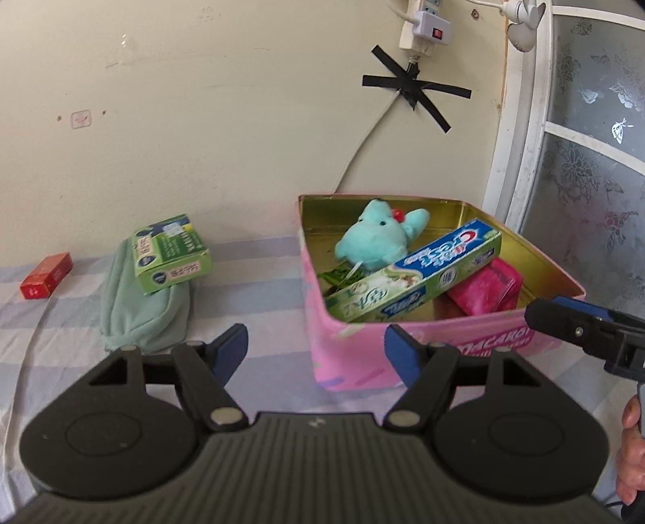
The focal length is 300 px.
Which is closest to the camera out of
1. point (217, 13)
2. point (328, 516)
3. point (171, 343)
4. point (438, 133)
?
point (328, 516)

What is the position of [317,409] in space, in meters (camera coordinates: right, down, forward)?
(0.002, 0.114, 0.212)

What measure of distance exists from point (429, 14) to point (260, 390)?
0.505m

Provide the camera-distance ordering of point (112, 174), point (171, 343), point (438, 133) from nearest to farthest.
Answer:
1. point (171, 343)
2. point (112, 174)
3. point (438, 133)

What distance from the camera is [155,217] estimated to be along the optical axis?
0.404m

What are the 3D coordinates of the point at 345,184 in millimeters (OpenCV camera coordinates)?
(49, -124, 479)

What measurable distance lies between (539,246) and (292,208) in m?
0.528

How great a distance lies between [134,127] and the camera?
0.329 metres

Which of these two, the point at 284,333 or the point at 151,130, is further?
the point at 151,130

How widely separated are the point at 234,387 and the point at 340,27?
46.9 cm

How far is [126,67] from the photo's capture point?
28.1 centimetres

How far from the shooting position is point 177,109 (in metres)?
0.341

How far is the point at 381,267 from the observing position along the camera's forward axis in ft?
1.021

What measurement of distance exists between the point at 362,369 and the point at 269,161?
0.324 metres

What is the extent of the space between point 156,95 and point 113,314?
283 millimetres

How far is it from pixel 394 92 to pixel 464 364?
45.7 cm

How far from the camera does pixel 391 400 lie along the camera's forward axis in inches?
8.61

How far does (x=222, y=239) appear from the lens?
459 mm

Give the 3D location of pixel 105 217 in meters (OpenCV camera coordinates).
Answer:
(-0.318, -0.065, 0.374)

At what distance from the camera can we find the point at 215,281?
0.354m

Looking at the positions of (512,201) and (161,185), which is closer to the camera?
(161,185)

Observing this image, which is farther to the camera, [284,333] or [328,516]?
[284,333]

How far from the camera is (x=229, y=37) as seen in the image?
31.0 cm
